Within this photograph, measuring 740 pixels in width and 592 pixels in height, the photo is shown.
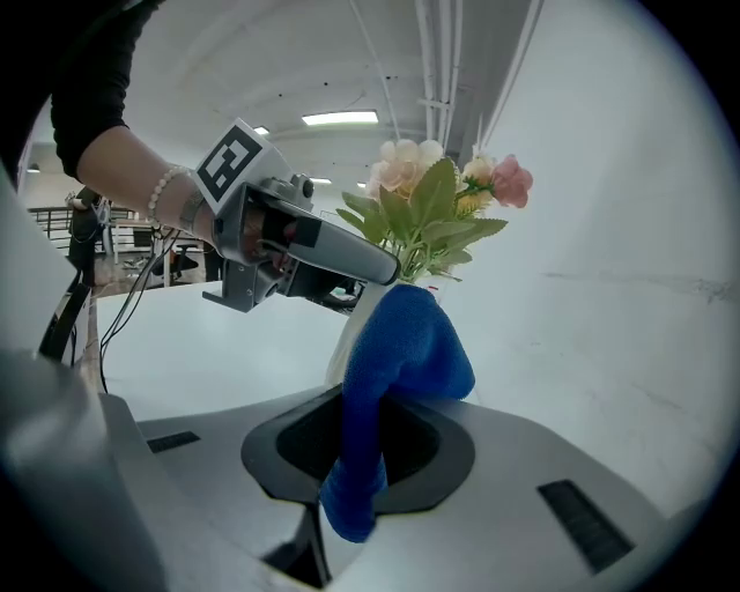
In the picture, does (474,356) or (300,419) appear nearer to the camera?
(300,419)

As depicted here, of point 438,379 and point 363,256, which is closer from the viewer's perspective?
point 438,379

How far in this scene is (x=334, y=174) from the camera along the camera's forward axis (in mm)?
4194

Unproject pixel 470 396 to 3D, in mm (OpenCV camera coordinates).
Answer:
(237, 238, 346)

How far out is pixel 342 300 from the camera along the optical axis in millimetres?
2002

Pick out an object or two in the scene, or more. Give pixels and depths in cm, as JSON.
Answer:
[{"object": "blue cloth", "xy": [405, 348], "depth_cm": 7.8}]

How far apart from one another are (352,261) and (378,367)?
0.064 m

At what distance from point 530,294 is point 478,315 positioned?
0.858ft

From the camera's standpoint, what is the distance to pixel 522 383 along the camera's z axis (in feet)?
0.783

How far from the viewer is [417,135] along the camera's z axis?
2279 mm

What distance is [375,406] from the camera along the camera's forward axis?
0.076 m

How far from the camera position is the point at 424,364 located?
0.084 m

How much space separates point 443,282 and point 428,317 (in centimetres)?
129.1

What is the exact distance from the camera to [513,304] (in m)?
0.362

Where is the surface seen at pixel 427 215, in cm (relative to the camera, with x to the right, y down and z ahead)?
(3.9, -5.2, 10.8)

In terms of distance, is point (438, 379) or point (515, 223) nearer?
point (438, 379)

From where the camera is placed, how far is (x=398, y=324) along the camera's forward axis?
0.083 meters

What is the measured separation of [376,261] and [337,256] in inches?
0.97
